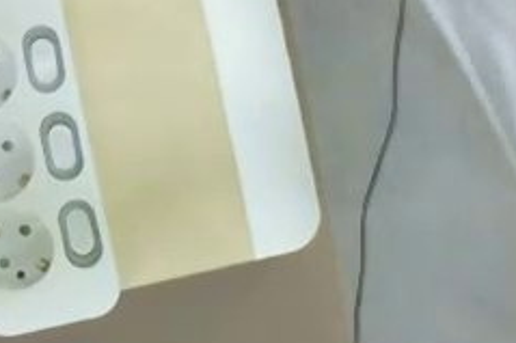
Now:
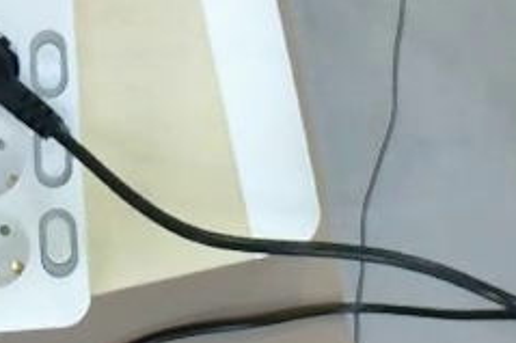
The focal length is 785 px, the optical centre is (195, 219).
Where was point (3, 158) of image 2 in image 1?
[12, 159]
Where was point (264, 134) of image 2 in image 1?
[264, 135]
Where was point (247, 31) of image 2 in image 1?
[247, 32]
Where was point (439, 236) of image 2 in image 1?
[439, 235]
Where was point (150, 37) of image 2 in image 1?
[150, 38]
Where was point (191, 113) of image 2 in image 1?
[191, 114]
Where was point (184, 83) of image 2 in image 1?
[185, 84]
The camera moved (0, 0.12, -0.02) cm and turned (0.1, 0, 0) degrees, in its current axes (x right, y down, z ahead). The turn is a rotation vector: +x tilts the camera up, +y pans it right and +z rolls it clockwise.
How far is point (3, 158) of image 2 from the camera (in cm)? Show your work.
In image 1: (12, 159)
Lens distortion: small
Corrected for the turn = (12, 159) rotated by (-0.1, 0, 0) degrees = (12, 160)
Shift in x = 12 - 3 = 9 px, too small to triangulate
Depth by eye ≈ 35.6 cm
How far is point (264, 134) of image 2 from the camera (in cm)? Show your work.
In image 1: (264, 135)
Lens distortion: small
Corrected for the turn = (264, 135) rotated by (-0.1, 0, 0) degrees = (264, 136)
Shift in y = 136 - 134 = 2 px, too small to triangulate
Depth by eye ≈ 41.4 cm
